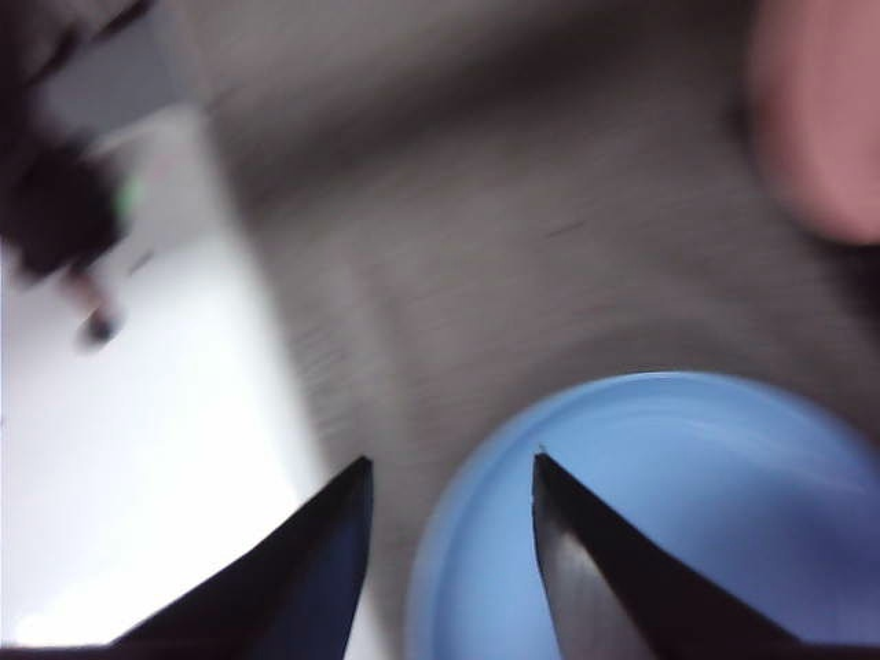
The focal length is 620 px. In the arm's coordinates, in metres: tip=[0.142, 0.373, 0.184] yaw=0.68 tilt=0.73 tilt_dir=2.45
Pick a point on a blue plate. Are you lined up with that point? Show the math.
Blue plate: at (740, 477)
Where the gripper would land, going straight down: (509, 514)
Error right in the picture ≈ 0.096 m
Error up in the picture ≈ 0.016 m
Picture right, in the arm's axes = (cos(yaw), sin(yaw)) = (cos(0.68), sin(0.68)) = (0.778, 0.629)
Picture up, in the arm's axes = (-sin(yaw), cos(yaw)) = (-0.629, 0.778)
Move = error right × picture right + error up × picture up = 0.096 × (0.778, 0.629) + 0.016 × (-0.629, 0.778) = (0.065, 0.073) m
New position = tip + move = (0.142, 0.373) + (0.065, 0.073) = (0.207, 0.446) m
Length of the move = √(0.065² + 0.073²) = 0.098 m
Lined up (within 0.02 m)? 0.098 ≥ 0.02, so no
